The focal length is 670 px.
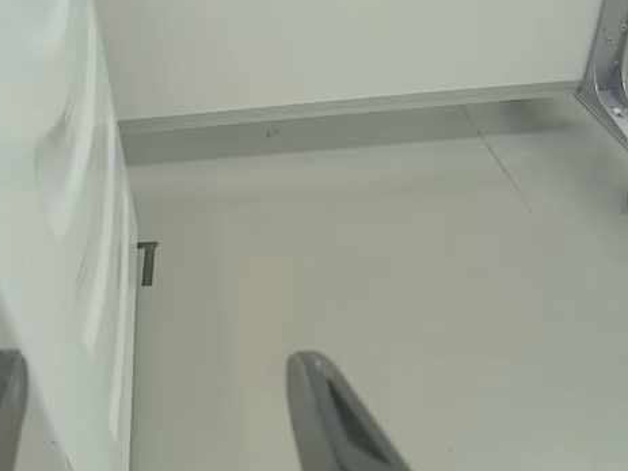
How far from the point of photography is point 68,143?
1.410 ft

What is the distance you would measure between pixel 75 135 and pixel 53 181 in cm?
10.0

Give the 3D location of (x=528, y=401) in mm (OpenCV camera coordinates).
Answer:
(168, 134, 582)

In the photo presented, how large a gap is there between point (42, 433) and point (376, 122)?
0.763 m

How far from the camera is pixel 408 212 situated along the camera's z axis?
81.6 centimetres

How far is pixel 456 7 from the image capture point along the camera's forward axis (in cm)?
81.8

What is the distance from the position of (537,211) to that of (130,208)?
17.19 inches

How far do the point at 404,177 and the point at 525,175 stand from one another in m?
0.129

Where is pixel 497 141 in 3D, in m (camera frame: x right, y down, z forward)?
(0.213, -0.109, 0.937)

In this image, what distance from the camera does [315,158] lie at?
924 millimetres

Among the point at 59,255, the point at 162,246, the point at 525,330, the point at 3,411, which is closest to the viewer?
the point at 3,411

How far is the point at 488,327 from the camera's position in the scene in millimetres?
656

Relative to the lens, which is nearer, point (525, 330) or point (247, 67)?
point (525, 330)

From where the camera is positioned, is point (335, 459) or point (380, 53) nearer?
point (335, 459)

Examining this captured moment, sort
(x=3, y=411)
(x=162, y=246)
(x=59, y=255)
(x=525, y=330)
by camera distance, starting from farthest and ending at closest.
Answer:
(x=162, y=246) → (x=525, y=330) → (x=59, y=255) → (x=3, y=411)

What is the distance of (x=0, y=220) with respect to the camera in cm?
26.4

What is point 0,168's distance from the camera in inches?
10.82

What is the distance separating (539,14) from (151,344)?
21.29 inches

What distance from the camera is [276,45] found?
80.5cm

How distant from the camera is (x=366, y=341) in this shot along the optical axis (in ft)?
2.098

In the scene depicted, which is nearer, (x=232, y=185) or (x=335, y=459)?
(x=335, y=459)

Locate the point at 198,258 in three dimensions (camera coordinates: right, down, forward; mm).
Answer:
(-127, 22, 751)

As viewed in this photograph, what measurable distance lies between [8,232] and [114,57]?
1.820 feet
